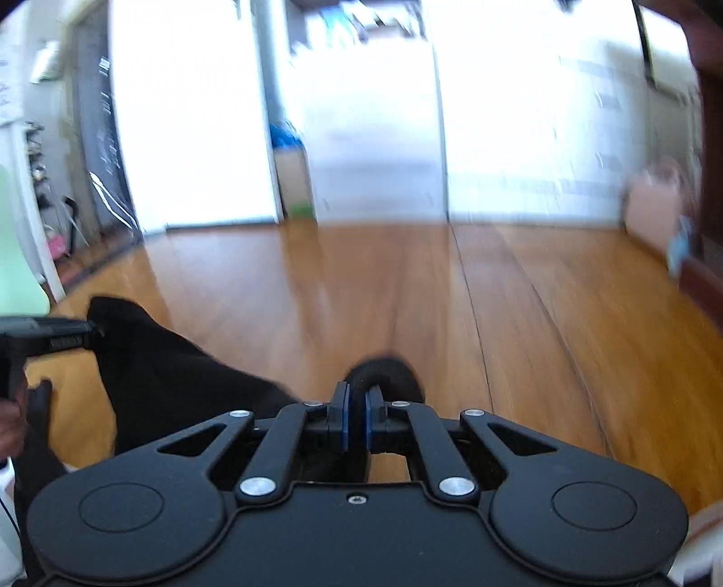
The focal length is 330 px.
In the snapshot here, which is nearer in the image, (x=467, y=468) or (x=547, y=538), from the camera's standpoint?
(x=547, y=538)

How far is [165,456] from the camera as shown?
0.197 ft

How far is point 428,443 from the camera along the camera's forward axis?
0.236 ft

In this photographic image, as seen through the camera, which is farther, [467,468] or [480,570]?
[467,468]

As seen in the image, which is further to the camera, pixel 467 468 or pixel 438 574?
pixel 467 468

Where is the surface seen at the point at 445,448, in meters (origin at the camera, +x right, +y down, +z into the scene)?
(0.021, 0.031, 0.069)

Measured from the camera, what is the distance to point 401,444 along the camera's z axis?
9.0 centimetres

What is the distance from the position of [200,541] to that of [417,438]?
0.176 feet

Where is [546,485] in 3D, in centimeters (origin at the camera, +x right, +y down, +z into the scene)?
(3.7, 3.4, 5.1)

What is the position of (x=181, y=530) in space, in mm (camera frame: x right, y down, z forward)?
(-28, 36, 40)

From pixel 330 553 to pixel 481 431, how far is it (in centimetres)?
5.1

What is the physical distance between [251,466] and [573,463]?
0.069 meters

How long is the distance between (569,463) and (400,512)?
0.130 feet

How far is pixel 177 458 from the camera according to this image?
6.0 centimetres

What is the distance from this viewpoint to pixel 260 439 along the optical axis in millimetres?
83

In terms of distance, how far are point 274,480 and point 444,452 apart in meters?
0.037

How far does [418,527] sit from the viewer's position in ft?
0.151

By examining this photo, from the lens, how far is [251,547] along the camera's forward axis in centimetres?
4.0

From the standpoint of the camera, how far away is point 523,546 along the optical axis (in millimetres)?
37

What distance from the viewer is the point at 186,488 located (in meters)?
0.051

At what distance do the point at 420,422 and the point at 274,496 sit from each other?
0.045m
